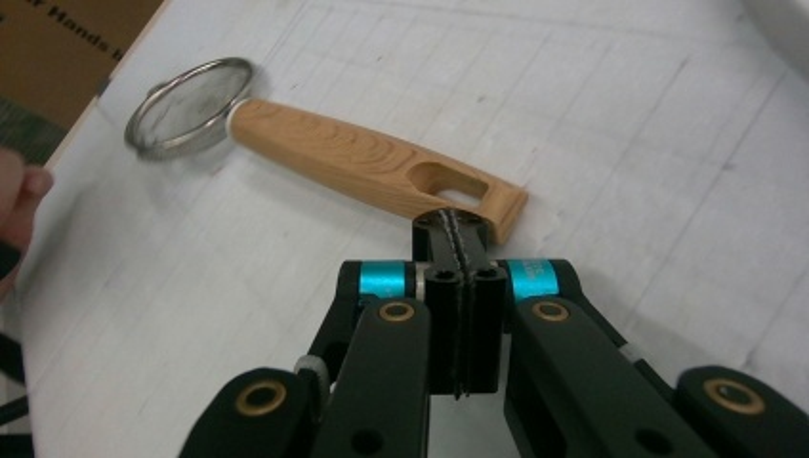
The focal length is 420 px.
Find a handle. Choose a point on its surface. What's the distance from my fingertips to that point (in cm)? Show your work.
Where the fingertips would meet: at (436, 252), depth ≈ 11.2 cm
Handle: at (380, 168), depth ≈ 10.4 cm
Forward = object depth − fingertip depth = 10.4 − 11.2 = -0.8 cm
Right of the fingertips ≈ -1.5 cm
Down from the fingertips ≈ -2.1 cm
Total distance = √(forward² + right² + down²) = √((-0.8)² + (-1.5)² + (-2.1)²) = 2.7 cm
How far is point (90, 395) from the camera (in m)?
0.176
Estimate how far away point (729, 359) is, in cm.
7.4
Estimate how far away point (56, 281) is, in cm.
24.1
